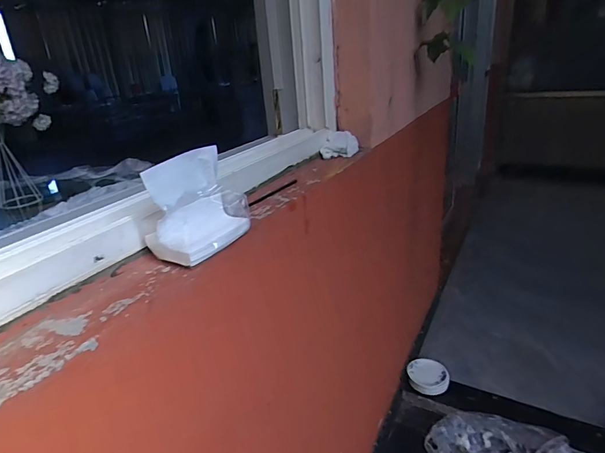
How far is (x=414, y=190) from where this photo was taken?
161.7 centimetres

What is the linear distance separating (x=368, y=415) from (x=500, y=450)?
45.8 cm

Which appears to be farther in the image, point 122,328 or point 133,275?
point 133,275

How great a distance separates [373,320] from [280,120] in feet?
2.874

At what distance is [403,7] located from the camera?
109.8cm

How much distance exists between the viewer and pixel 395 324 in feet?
5.364

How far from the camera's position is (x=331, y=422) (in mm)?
1486

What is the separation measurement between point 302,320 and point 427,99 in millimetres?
941

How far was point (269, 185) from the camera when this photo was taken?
79.3 centimetres

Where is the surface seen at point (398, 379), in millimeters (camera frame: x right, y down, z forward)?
(407, 654, 1724)

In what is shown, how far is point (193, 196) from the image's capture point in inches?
21.38

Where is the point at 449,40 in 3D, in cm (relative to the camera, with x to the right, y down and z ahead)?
(43.2, -55.1, 120.5)

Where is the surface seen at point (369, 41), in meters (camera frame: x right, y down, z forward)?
(0.154, -0.428, 0.930)

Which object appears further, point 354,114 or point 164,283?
point 354,114

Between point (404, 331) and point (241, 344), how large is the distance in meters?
0.705

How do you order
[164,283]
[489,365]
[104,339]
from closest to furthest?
[104,339]
[164,283]
[489,365]

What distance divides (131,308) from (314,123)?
73.0 centimetres

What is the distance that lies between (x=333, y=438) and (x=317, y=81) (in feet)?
4.061

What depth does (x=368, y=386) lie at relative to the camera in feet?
5.202

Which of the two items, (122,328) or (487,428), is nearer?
(122,328)

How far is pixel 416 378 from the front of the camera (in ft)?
5.703

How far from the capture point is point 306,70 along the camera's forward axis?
3.222 feet

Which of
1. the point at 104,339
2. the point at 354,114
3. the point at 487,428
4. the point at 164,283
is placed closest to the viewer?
the point at 104,339
